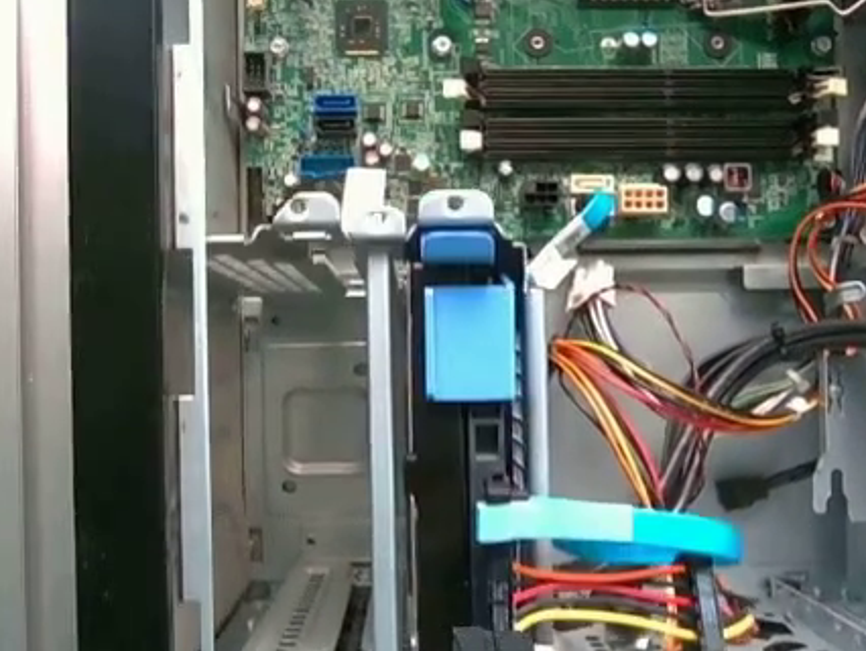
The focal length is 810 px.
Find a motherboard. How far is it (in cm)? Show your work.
Pixel: (490, 25)
Endpoints: (244, 49), (834, 49)
Apparent size = 834 - 244 = 590 px
Actual size: about 24.3 cm
Distance from the camera = focal length * actual size / apparent size = 810 * 24.3 / 590 = 33.4 cm
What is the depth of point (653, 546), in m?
0.180
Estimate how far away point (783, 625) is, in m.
0.304
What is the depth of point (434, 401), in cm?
19.1
